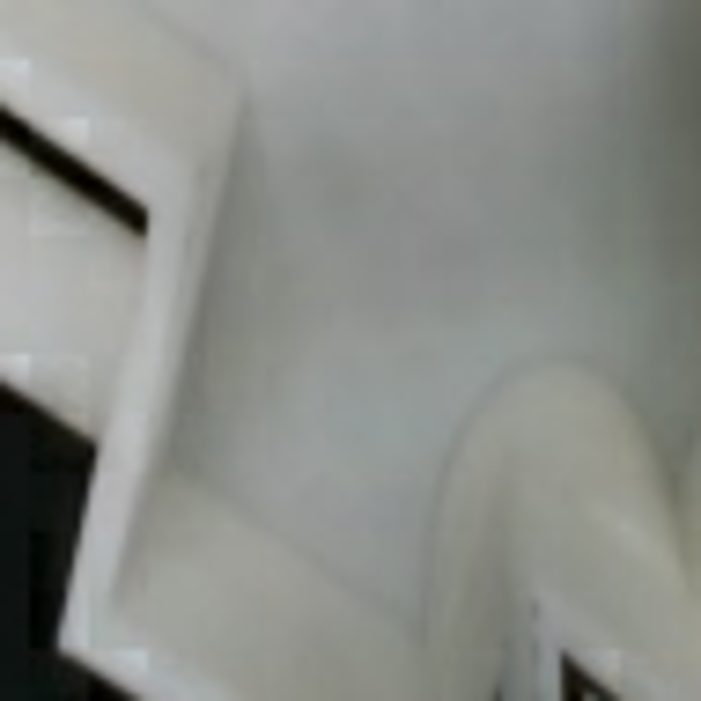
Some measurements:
Q: Depth estimate for point 498,143, please. [cm] A rough figure will do. Return JSON.
A: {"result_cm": 15}
Q: Could you work out the distance between point 638,542 and point 261,350 (cm)? A rough figure will do. Return JSON.
A: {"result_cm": 5}
Q: Depth of point 261,350 from the viewer (cm)? A rough figure will do. Return JSON.
A: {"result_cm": 15}
Q: distance from camera to point 210,365 (cm)? A rough figure will do. Return JSON.
A: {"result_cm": 15}
Q: Could you estimate how far point 409,653 is from the camera (cm)? A rough figure will do. Return JSON.
A: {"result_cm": 15}
Q: From the camera's point of view, which is nearer: point 638,542 or point 313,121? Return JSON.
A: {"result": "point 638,542"}
Q: Could you work out the distance between point 313,121 and point 667,25 (cm)? A rough figure will do. Return JSON.
A: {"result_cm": 4}
Q: Range to point 667,25 (cm)? A rough figure will do. Return JSON.
A: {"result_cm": 14}
